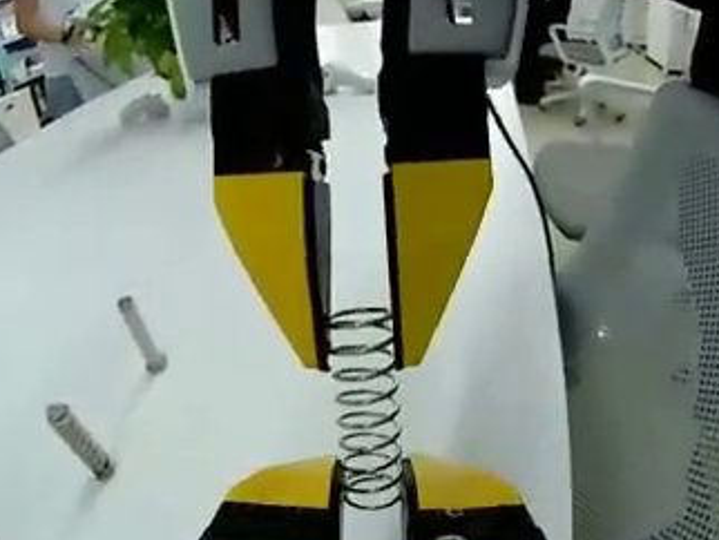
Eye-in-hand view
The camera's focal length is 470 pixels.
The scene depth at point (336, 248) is 39.5 centimetres.
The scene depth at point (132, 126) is 85.0 centimetres.
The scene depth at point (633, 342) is 23.5 centimetres.
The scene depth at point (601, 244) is 28.4 centimetres.
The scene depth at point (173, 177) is 57.8 centimetres.
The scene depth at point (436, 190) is 9.3 centimetres.
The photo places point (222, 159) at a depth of 9.6 centimetres.
